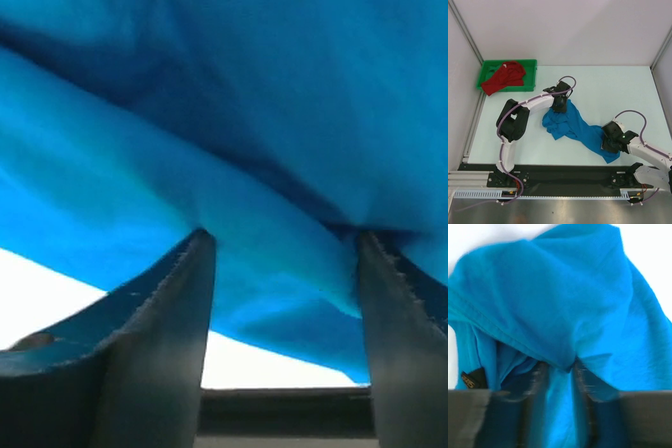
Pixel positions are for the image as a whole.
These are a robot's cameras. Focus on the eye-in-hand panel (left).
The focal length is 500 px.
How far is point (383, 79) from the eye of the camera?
0.122 m

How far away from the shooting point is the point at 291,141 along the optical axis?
0.138m

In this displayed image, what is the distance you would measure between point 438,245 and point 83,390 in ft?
0.371

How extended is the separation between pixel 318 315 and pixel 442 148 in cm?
6.8

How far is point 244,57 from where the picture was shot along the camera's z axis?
130 mm

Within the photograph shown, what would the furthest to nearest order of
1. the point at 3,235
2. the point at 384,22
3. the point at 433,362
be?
the point at 3,235
the point at 384,22
the point at 433,362

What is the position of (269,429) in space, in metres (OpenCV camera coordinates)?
(0.021, 0.093, 0.215)

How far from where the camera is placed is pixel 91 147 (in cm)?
14.8

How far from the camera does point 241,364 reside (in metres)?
0.204

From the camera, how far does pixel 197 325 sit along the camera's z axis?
12.2 cm

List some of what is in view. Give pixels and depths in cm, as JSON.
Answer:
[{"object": "shirt", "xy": [291, 72], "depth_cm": 12.8}]

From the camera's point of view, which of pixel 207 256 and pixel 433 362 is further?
pixel 207 256

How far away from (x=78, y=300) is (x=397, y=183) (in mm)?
143

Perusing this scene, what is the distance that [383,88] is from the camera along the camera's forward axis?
124 millimetres

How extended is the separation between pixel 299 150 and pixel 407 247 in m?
0.044

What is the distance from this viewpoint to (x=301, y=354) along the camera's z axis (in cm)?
17.0

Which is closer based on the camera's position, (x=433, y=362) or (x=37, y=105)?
(x=433, y=362)

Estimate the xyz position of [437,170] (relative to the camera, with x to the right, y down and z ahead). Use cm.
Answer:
(6.0, -1.5, 13.1)
